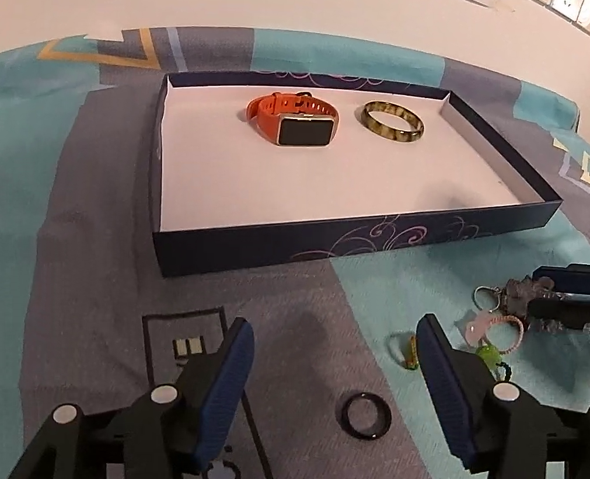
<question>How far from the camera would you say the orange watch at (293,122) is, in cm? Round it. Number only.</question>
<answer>25</answer>
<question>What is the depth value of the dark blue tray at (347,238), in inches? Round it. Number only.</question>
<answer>7</answer>
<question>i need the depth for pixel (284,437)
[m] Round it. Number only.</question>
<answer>0.13</answer>
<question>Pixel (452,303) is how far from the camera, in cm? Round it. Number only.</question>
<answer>19</answer>
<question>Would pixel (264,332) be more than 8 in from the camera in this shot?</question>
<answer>no</answer>
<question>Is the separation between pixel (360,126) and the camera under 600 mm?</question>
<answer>yes</answer>
